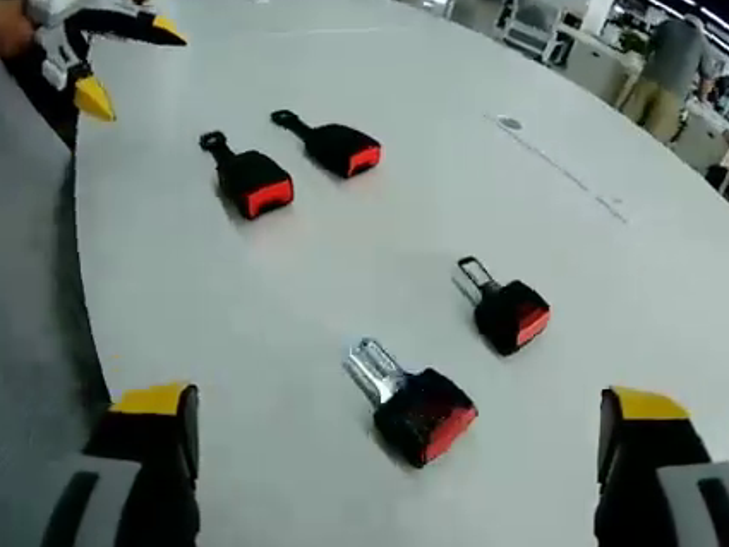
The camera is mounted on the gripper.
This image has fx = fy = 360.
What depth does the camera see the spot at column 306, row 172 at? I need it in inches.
13.9
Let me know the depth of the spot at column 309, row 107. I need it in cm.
43.3
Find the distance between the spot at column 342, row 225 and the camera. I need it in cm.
32.0
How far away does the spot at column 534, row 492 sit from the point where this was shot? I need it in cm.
20.6
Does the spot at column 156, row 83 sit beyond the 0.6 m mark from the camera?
no
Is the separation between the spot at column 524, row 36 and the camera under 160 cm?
no
